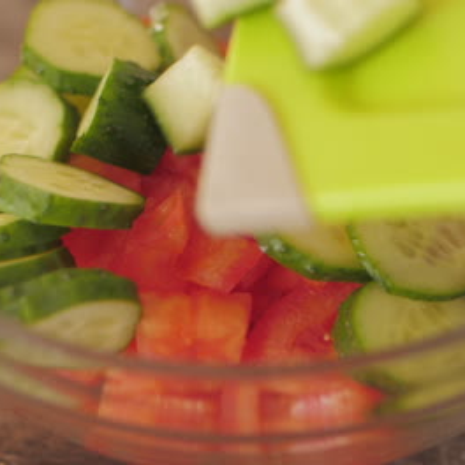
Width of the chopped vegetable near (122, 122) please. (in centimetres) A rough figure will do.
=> about 2 centimetres
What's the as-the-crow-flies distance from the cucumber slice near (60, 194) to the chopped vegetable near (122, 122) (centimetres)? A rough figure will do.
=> about 4 centimetres
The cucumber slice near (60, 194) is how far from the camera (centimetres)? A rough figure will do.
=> about 35 centimetres
